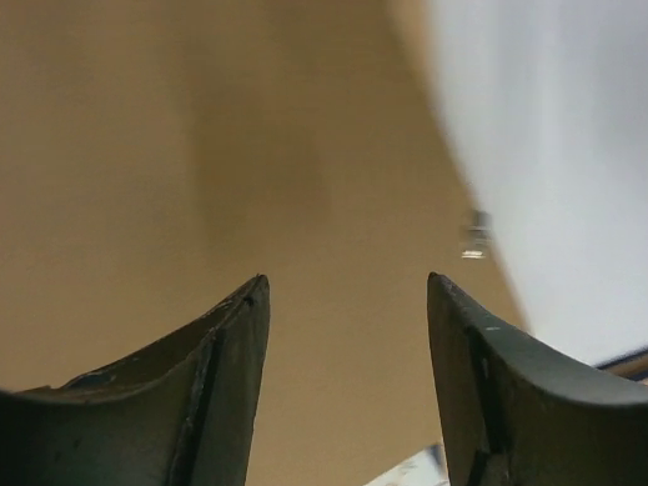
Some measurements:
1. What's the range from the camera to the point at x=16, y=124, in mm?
~176 millimeters
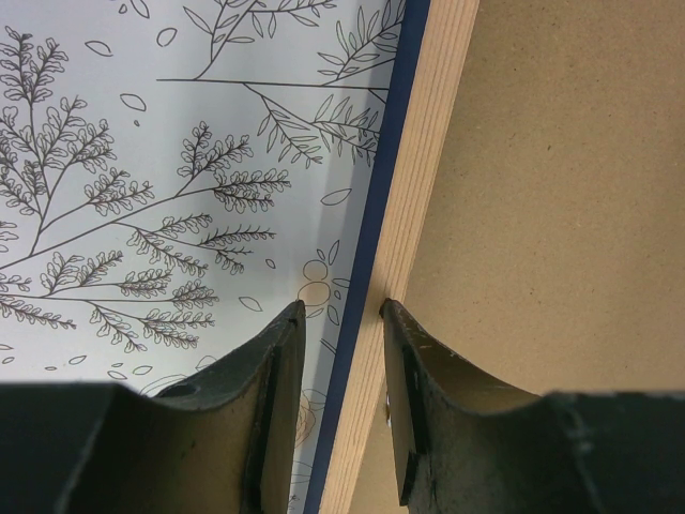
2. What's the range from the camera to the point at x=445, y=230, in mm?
~162 millimeters
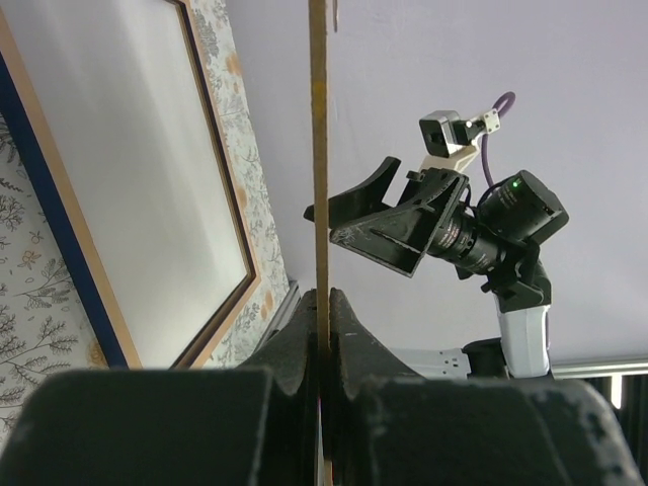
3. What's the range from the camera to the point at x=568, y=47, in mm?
~719 millimeters
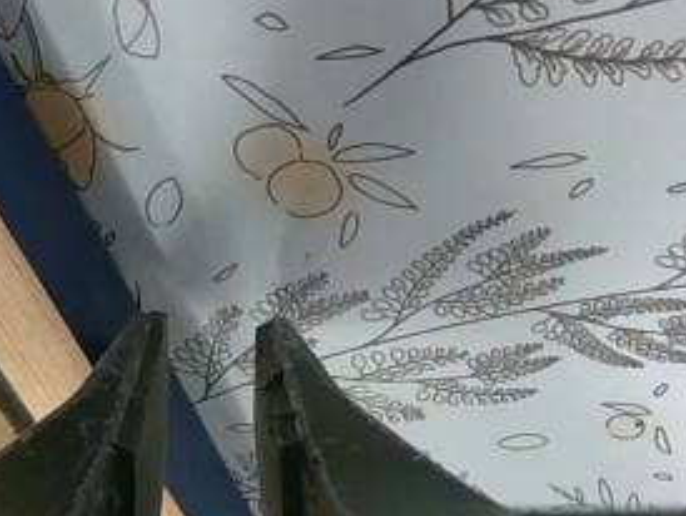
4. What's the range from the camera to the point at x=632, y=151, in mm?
~133 millimeters
